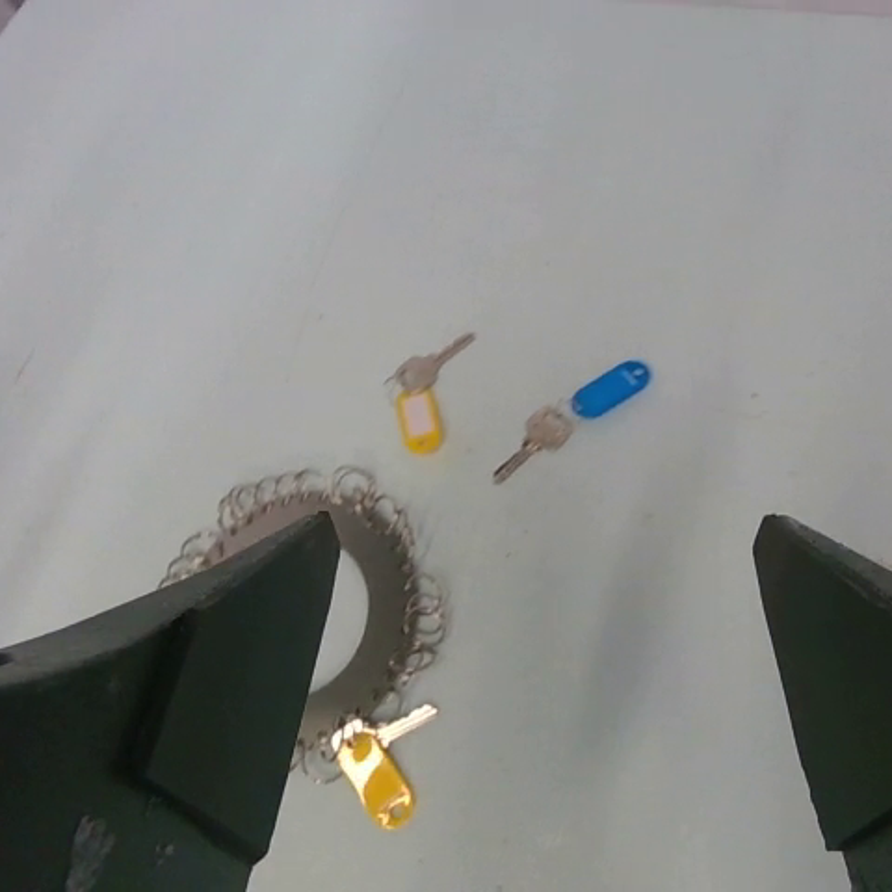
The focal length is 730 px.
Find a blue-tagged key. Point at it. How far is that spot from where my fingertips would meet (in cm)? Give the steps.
Where the fingertips would meet: at (544, 532), depth ≈ 14.9 cm
Blue-tagged key: at (603, 394), depth ≈ 40.7 cm
Forward = object depth - fingertip depth = 40.7 - 14.9 = 25.8 cm
Right of the fingertips ≈ 3.0 cm
Down from the fingertips ≈ -4.8 cm
Straight-line distance = sqrt(forward^2 + right^2 + down^2) = sqrt(25.8^2 + 3.0^2 + (-4.8)^2) = 26.4 cm
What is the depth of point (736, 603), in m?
0.360
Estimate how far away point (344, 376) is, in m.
0.451
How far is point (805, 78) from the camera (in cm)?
47.7
